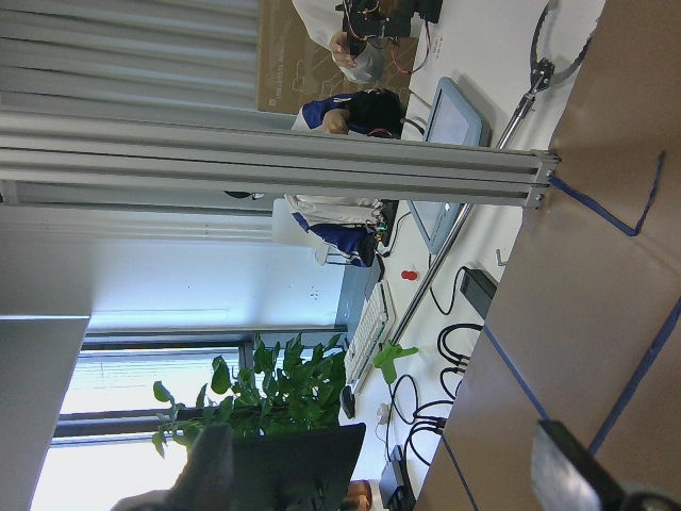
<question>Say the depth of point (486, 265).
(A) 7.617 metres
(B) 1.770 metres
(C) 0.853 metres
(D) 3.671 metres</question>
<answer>C</answer>
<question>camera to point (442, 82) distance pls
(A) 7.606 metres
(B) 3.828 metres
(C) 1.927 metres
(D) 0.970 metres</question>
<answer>D</answer>
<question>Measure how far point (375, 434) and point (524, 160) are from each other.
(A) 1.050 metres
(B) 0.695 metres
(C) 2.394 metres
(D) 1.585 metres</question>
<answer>A</answer>
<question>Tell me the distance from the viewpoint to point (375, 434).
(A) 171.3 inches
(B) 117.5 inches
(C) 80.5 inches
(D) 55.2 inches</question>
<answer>D</answer>
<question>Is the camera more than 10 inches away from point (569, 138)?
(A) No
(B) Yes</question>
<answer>B</answer>
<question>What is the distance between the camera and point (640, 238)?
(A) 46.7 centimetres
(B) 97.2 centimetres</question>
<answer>A</answer>
